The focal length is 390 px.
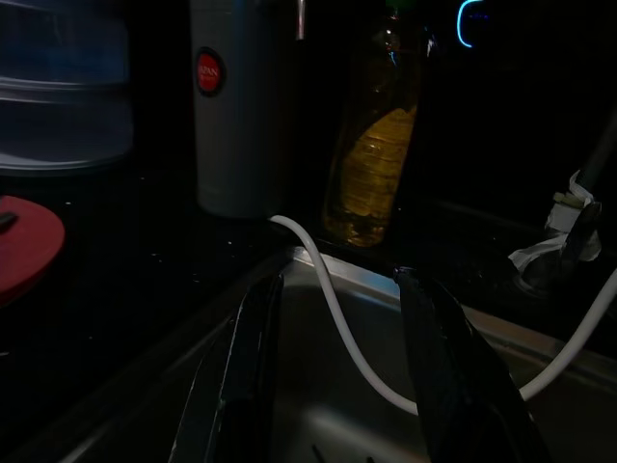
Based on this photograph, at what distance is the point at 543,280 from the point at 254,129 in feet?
1.093

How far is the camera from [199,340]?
0.328 m

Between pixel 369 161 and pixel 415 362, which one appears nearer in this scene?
pixel 415 362

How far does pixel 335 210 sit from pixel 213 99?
18.4 cm

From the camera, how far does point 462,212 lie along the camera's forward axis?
45.5 centimetres

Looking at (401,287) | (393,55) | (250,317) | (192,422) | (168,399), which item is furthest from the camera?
(393,55)

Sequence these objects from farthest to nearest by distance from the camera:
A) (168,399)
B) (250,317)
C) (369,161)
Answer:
1. (369,161)
2. (168,399)
3. (250,317)

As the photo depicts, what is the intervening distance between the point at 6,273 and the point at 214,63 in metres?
0.255

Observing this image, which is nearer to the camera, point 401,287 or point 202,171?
point 401,287

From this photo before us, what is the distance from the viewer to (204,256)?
38.6 centimetres

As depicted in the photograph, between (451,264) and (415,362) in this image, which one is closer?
(415,362)

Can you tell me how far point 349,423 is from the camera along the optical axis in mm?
451

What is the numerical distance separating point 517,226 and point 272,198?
0.905 feet

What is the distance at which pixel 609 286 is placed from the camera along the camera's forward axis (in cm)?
33.2

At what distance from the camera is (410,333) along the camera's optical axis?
9.6 centimetres

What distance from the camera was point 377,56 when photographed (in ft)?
1.246

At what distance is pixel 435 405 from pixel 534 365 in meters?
0.362

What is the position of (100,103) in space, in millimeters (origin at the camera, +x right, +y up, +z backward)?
(-270, 155, -506)

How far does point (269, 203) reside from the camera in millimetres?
457

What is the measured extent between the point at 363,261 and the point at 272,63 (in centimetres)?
23.0

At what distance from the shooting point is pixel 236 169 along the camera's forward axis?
1.410 ft

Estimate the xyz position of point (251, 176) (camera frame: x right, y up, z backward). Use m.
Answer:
(-0.064, 0.053, -0.435)

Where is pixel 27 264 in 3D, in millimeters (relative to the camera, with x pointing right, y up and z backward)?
(-215, -32, -298)
